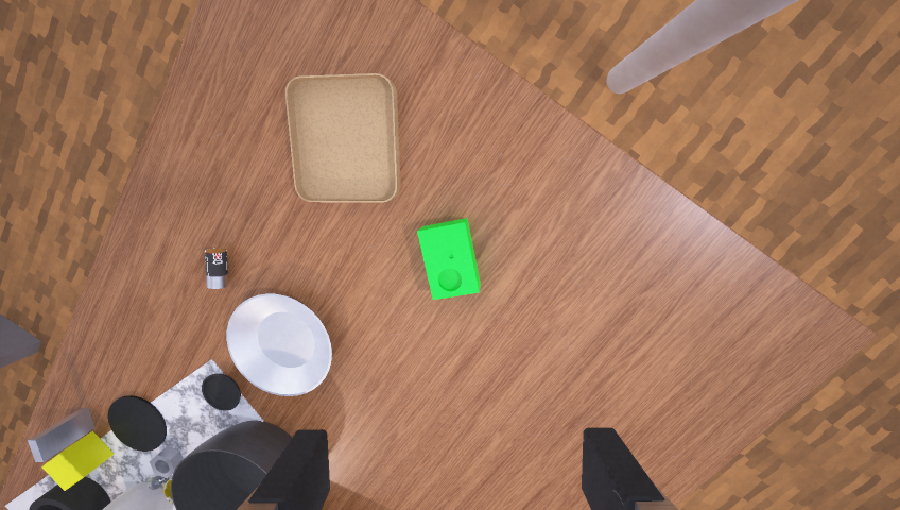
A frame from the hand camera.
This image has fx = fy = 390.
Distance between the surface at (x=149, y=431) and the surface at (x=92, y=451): 0.100 meters
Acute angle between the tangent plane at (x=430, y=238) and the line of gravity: 90°
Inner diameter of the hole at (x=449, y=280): 0.029 meters
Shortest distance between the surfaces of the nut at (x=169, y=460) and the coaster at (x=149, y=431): 0.008 meters
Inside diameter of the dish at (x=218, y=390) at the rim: 0.056 meters
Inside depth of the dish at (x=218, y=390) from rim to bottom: 0.007 meters
